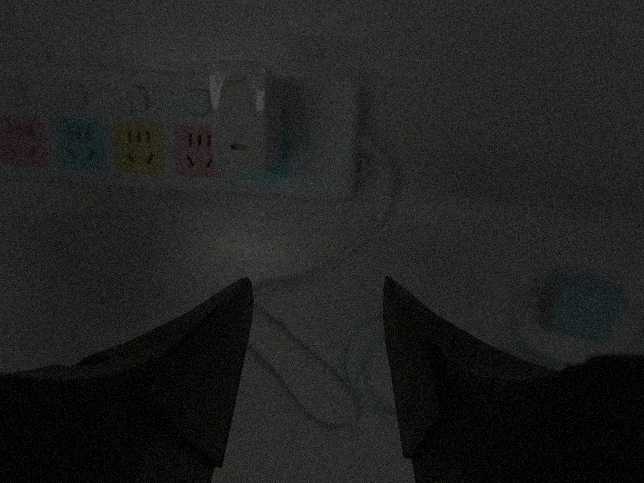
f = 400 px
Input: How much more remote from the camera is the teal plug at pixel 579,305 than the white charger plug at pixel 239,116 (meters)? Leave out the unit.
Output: 0.079
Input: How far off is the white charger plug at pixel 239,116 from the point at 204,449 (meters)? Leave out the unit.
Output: 0.142
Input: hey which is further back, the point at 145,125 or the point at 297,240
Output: point at 297,240
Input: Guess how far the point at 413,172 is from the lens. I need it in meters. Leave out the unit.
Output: 0.272
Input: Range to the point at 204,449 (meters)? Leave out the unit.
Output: 0.095
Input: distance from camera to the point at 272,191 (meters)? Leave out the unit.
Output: 0.251
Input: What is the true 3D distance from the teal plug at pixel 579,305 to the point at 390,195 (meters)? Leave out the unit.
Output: 0.146
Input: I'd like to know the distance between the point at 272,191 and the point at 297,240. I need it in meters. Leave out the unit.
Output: 0.052
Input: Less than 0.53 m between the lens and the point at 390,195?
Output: yes
